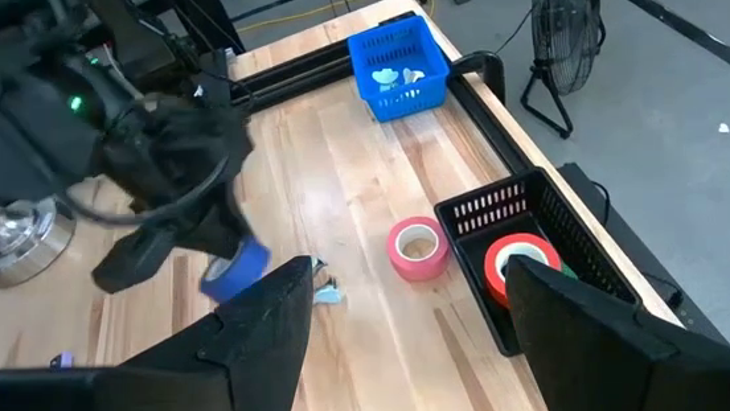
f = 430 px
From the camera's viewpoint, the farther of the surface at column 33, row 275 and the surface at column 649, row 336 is the surface at column 33, row 275.
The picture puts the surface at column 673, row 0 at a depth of 1.935 m.
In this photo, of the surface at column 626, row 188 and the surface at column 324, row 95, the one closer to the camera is the surface at column 324, row 95.
